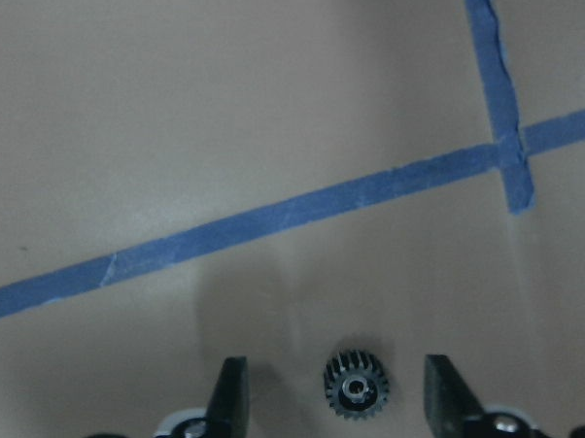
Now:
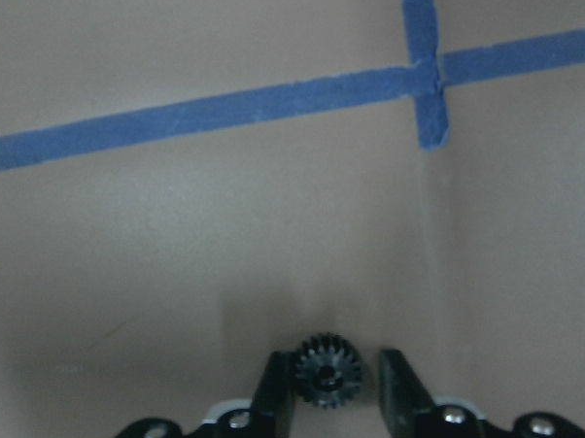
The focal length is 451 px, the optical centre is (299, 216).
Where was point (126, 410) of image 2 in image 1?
out of view
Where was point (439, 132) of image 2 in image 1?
[526, 197]
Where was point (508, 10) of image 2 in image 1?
[579, 82]
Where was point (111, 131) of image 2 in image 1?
[229, 231]
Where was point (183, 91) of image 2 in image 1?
[291, 188]
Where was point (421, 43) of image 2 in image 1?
[503, 120]
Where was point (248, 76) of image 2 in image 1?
[349, 168]
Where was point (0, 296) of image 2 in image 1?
[138, 390]
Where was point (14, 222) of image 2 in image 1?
[146, 322]
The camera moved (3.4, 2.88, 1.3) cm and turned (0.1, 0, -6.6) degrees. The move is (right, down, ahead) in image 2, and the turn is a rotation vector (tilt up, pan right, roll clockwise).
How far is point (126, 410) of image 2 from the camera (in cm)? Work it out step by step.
Match in image 1: out of view, so can't triangulate
Estimated depth ~ 15.5 cm
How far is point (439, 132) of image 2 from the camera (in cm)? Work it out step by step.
Match in image 1: (526, 197)
Lens distortion: small
Without the rotation = (526, 197) rotated by (-0.1, 0, 6.6) degrees = (527, 224)
Disparity in y = 224 - 132 = 92 px
Pixels from centre = 224 - 216 = 8 px
Depth = (focal length * move down - pixels from centre * move ahead) / disparity = (451 * 2.88 - 8 * 1.3) / 92 = (1298.88 - 10.4) / 92 = 1288.48 / 92 = 14.0 cm
